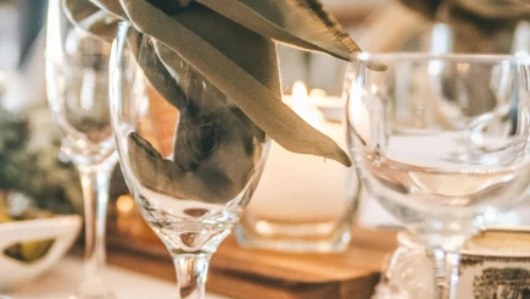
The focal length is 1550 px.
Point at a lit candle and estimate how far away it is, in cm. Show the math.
Position in the image: (303, 171)
Edges: (291, 223), (322, 92)
Apparent size = √((322 − 291)² + (223 − 92)²) = 135 px
Real size ≈ 8.5 cm
Distance = focal length × real size / apparent size = 1550 × 8.5 / 135 = 97.6 cm
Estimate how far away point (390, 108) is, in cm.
70.9
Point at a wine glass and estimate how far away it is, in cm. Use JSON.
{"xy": [89, 159], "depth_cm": 89.4}
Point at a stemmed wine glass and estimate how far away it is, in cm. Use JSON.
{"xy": [182, 192], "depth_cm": 75.3}
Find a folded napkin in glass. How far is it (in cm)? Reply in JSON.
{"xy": [215, 10], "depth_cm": 73.0}
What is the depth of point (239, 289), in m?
0.910
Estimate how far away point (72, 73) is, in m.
0.879
